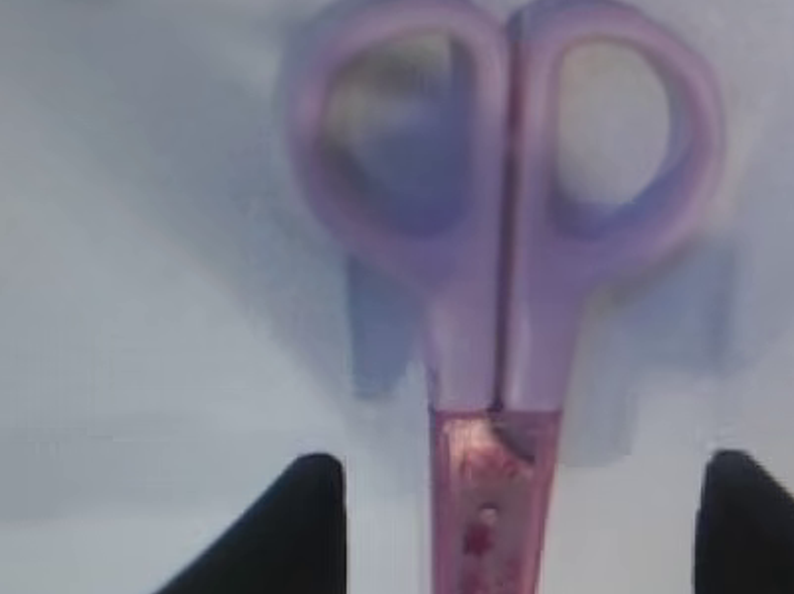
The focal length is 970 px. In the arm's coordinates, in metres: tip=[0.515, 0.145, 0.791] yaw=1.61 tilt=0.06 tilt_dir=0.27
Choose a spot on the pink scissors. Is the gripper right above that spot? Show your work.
Pink scissors: pixel (499, 357)
Spot straight below the gripper: (521, 454)
Gap right in the picture ≈ -0.003 m
Gap up in the picture ≈ 0.015 m
Picture right, in the arm's axes = (cos(yaw), sin(yaw)) = (cos(1.61), sin(1.61)) = (-0.039, 0.999)
Picture up, in the arm's axes = (-sin(yaw), cos(yaw)) = (-0.999, -0.039)
Move = gap right * picture right + gap up * picture up = -0.003 * (-0.039, 0.999) + 0.015 * (-0.999, -0.039) = (-0.015, -0.004) m
Goal = tip + move = (0.515, 0.145) + (-0.015, -0.004) = (0.500, 0.141) m
Distance to move = sqrt((-0.015)^2 + (-0.004)^2) = 0.016 m
Lined up (within 0.02 m)? 0.016 < 0.02, so yes
